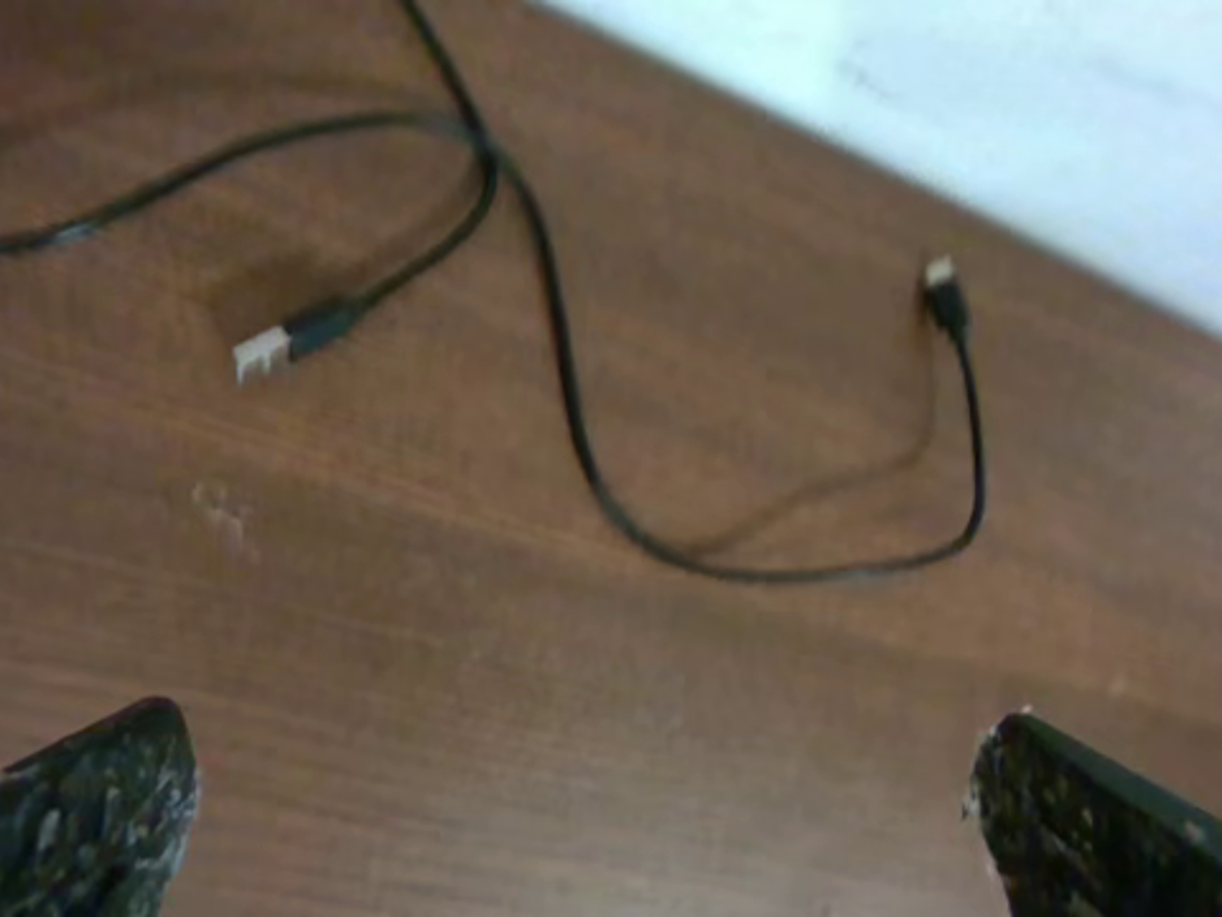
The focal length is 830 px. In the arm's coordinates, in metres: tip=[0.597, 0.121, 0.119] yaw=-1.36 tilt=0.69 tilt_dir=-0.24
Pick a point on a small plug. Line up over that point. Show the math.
Small plug: at (945, 289)
Going straight down, the gripper lands at: (435, 659)
Offset right in the image ≈ 0.162 m
Offset up in the image ≈ 0.118 m
Image right, in the arm's axes = (cos(yaw), sin(yaw)) = (cos(-1.36), sin(-1.36)) = (0.209, -0.978)
Image up, in the arm's axes = (-sin(yaw), cos(yaw)) = (0.978, 0.209)
Move = offset right × image right + offset up × image up = 0.162 × (0.209, -0.978) + 0.118 × (0.978, 0.209) = (0.149, -0.134) m
Goal = tip + move = (0.597, 0.121) + (0.149, -0.134) = (0.746, -0.013) m
Length of the move = √(0.149² + (-0.134)²) = 0.200 m
Lined up before moving (within 0.02 m)? 0.200 ≥ 0.02, so no
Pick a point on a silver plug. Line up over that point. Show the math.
Silver plug: at (266, 350)
Going straight down, the gripper lands at: (435, 659)
Offset right in the image ≈ -0.044 m
Offset up in the image ≈ 0.075 m
Image right, in the arm's axes = (cos(yaw), sin(yaw)) = (cos(-1.36), sin(-1.36)) = (0.209, -0.978)
Image up, in the arm's axes = (-sin(yaw), cos(yaw)) = (0.978, 0.209)
Move = offset right × image right + offset up × image up = -0.044 × (0.209, -0.978) + 0.075 × (0.978, 0.209) = (0.064, 0.059) m
Goal = tip + move = (0.597, 0.121) + (0.064, 0.059) = (0.661, 0.180) m
Length of the move = √(0.064² + 0.059²) = 0.087 m
Lined up before moving (within 0.02 m)? 0.087 ≥ 0.02, so no
